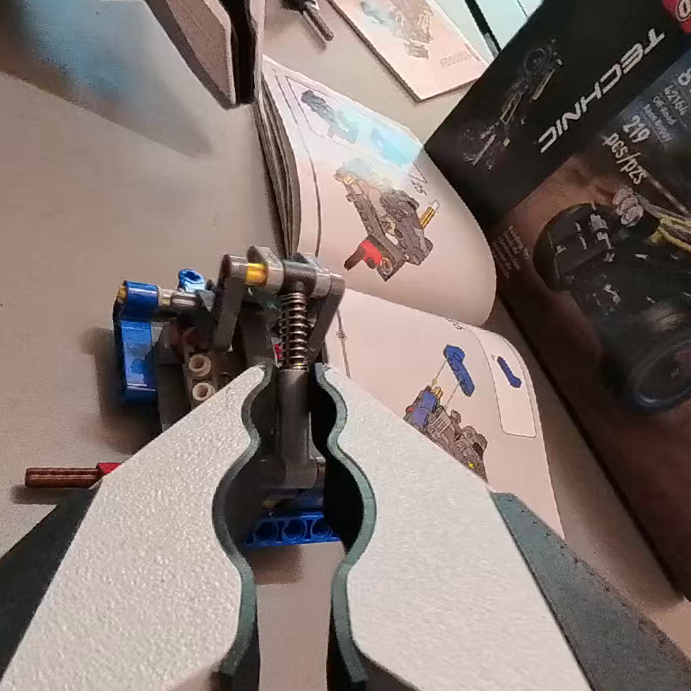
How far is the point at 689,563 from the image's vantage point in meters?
0.274

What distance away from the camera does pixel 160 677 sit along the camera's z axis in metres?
0.062

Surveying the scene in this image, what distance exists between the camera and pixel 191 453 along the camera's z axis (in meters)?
0.099

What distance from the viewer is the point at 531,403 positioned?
0.867ft

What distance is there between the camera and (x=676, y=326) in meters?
0.272

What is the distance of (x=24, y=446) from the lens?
14.4cm

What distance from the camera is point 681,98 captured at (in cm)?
26.9

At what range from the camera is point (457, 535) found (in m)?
0.086

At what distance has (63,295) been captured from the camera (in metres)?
0.176
